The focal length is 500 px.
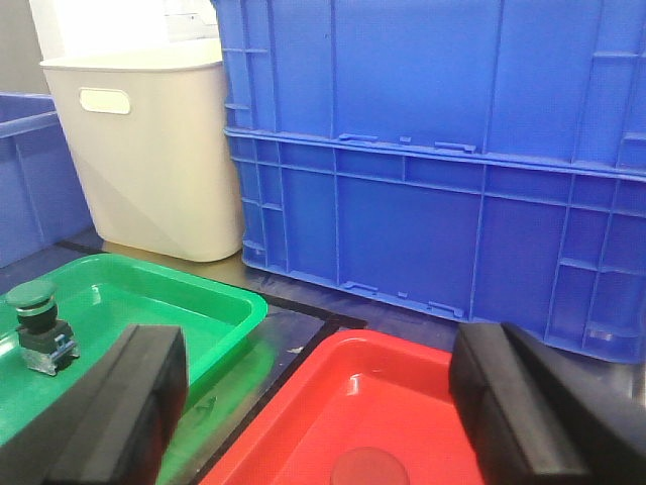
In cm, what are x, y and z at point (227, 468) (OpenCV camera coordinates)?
(-5.7, 14.7, 30.5)

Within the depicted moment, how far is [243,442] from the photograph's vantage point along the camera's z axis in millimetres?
322

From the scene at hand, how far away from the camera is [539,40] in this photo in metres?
0.36

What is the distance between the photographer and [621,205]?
14.45 inches

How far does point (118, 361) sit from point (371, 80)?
376mm

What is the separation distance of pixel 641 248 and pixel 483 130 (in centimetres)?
14.4

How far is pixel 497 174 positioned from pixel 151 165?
0.37 meters

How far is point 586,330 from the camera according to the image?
0.41 meters

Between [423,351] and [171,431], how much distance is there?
0.32 meters

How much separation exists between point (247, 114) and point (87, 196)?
27.2 cm

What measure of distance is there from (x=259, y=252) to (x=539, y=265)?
29.5 centimetres

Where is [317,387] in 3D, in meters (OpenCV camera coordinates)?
(-0.003, 0.123, 0.382)

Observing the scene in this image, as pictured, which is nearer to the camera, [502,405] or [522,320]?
[502,405]

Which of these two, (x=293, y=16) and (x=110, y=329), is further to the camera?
(x=110, y=329)

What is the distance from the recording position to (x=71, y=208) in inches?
27.14

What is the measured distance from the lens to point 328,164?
0.48m

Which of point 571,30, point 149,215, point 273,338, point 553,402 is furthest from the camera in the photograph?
point 149,215

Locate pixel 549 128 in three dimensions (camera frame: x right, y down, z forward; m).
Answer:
(0.171, -0.073, 0.375)

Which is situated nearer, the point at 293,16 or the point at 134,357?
the point at 134,357

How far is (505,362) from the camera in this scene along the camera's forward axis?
9.7 cm

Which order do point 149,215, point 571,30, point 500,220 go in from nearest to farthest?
1. point 571,30
2. point 500,220
3. point 149,215

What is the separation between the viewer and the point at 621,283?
0.39 meters

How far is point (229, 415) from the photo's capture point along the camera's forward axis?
386mm
